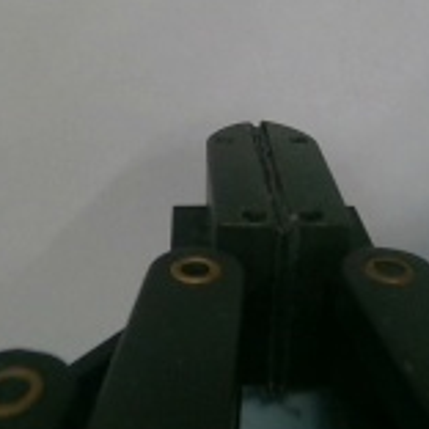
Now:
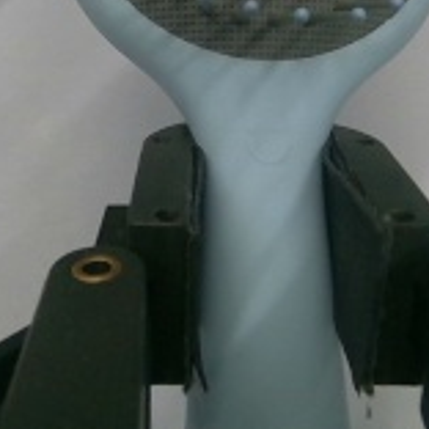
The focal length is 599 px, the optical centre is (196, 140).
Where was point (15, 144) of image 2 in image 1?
[380, 30]
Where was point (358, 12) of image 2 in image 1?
out of view
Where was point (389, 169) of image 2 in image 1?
on the gripper
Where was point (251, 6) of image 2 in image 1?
out of view
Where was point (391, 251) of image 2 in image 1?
on the gripper
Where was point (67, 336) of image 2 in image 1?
on the gripper
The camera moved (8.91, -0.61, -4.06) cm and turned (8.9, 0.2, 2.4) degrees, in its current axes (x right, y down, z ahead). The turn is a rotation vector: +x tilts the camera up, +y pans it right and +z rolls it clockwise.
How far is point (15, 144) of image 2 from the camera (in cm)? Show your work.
Match in image 1: (380, 30)
Lens distortion: small
Corrected for the turn = (380, 30) rotated by (-8.9, -0.2, -2.4) degrees = (372, 117)
Shift in x = 372 - 15 = 357 px
Pixels from centre = 372 - 196 = 176 px
Depth = (focal length * move right - pixels from centre * move ahead) / shift = (599 * 8.91 - 176 * (-4.06)) / 357 = (5337.09 - (-714.56)) / 357 = 6051.65 / 357 = 17.0 cm
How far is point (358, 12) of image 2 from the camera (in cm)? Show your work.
Match in image 1: out of view, so can't triangulate
Estimated depth ~ 9.1 cm
